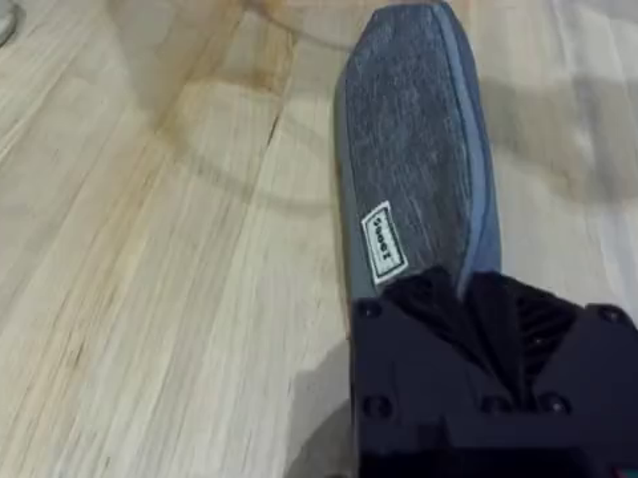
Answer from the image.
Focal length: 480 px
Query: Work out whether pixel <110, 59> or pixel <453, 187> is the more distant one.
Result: Pixel <110, 59>.
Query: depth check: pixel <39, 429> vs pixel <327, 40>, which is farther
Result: Pixel <327, 40>.
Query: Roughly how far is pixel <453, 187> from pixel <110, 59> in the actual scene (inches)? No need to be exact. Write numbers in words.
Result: Ten inches.
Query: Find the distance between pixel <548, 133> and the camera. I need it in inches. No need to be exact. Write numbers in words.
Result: Fourteen inches.
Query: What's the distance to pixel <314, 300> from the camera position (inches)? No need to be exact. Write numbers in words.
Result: Ten inches.
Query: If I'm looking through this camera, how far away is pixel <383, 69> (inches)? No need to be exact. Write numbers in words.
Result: Ten inches.
